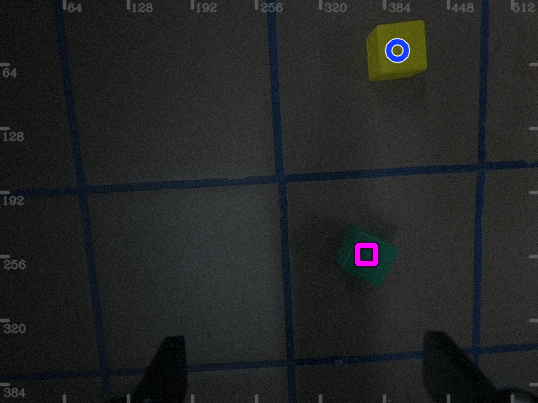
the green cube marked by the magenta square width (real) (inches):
2.5
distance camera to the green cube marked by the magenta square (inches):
17.1
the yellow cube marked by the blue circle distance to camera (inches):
15.9
